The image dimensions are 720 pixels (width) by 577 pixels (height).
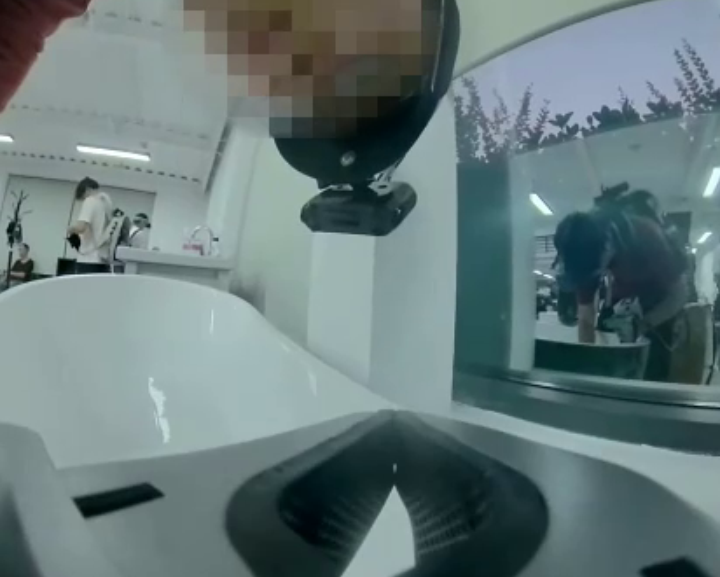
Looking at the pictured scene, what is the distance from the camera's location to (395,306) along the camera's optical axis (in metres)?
0.39

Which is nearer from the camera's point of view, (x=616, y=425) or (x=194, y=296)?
(x=616, y=425)

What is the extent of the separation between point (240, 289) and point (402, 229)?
153.5 centimetres

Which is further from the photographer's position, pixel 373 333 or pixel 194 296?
pixel 194 296

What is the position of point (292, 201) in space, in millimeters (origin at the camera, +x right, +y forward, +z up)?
(-297, 1111, 371)

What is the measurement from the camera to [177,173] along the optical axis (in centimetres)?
433.2

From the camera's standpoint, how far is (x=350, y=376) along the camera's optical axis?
394 mm

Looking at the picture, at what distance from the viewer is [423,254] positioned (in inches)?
16.73

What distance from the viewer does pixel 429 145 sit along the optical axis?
1.424 ft

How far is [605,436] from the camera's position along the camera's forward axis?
27.9 cm

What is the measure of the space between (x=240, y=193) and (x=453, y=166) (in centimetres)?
184.3

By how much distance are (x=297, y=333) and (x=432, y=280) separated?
0.61m

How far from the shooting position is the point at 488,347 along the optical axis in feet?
2.04

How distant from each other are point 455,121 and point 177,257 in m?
1.15

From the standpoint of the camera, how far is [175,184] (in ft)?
14.10

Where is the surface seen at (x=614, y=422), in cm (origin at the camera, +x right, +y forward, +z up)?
(39.1, 27.6, -21.9)

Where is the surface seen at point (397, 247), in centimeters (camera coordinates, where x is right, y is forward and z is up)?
(5.6, 39.0, 6.2)

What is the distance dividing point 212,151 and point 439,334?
14.669 feet

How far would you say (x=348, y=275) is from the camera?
412 millimetres

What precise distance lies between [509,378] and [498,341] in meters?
0.14
